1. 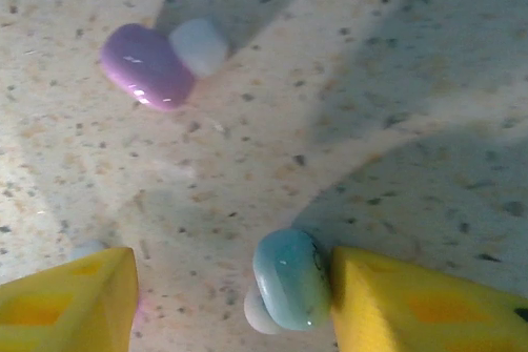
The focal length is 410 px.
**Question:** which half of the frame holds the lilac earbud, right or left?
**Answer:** left

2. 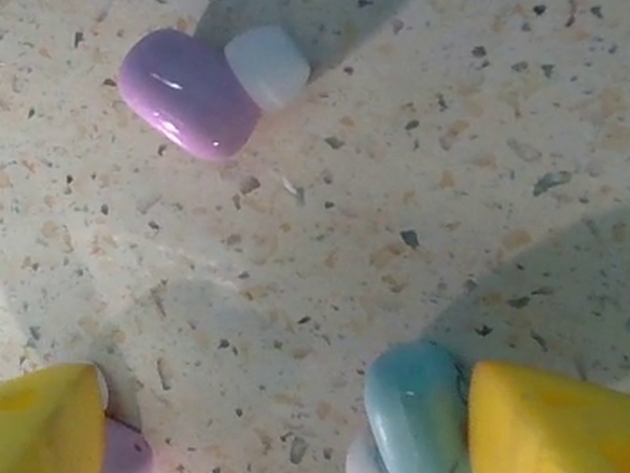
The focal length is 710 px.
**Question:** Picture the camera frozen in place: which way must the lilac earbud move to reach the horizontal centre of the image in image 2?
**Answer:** right

